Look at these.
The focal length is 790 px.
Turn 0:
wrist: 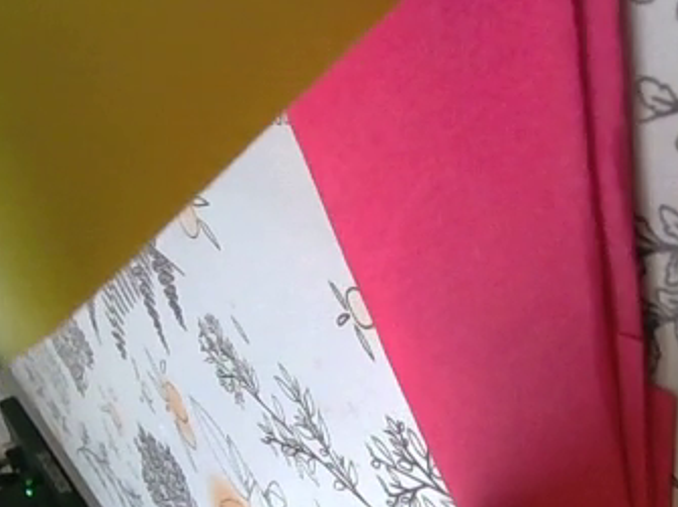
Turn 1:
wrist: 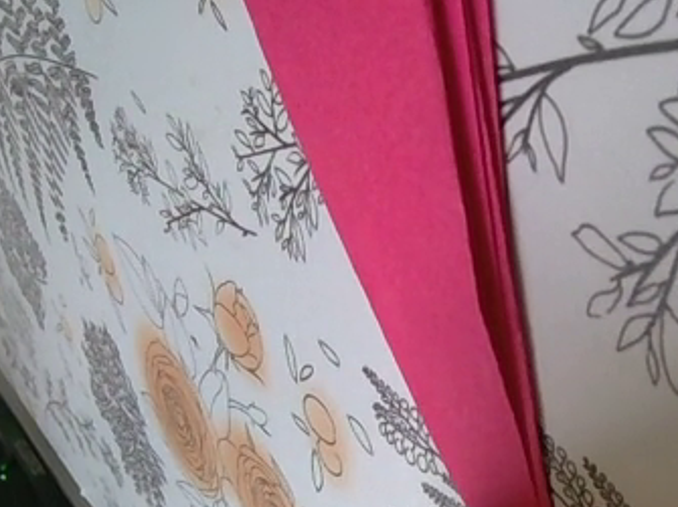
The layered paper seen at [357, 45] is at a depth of 81 mm.
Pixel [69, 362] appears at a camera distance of 285 mm.
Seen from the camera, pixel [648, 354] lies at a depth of 61 mm.
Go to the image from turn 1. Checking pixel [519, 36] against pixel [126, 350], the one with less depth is pixel [519, 36].
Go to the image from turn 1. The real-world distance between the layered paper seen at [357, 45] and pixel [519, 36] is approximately 21 mm.
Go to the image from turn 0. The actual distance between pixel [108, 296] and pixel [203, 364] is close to 60 mm.
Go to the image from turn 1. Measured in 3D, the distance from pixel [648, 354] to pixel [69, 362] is 253 mm.
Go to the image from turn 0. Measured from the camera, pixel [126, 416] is 250 mm away.
